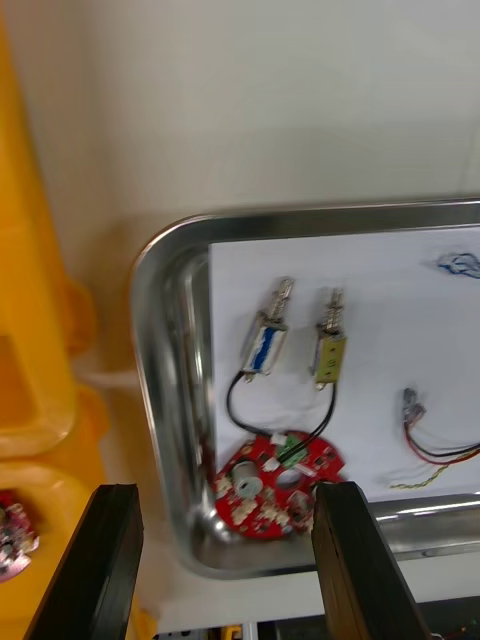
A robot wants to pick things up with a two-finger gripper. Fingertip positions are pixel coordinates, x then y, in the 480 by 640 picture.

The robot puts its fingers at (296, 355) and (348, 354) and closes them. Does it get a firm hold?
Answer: Yes

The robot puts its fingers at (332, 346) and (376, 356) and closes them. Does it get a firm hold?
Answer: No

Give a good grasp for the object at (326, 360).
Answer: [[291, 345], [355, 350]]

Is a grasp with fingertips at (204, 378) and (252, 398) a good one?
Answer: No

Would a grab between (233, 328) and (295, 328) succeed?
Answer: Yes

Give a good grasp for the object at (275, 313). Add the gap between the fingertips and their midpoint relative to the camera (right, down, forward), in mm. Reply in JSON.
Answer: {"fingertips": [[234, 371], [301, 295]], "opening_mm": 57, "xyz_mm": [20, 13, 213]}

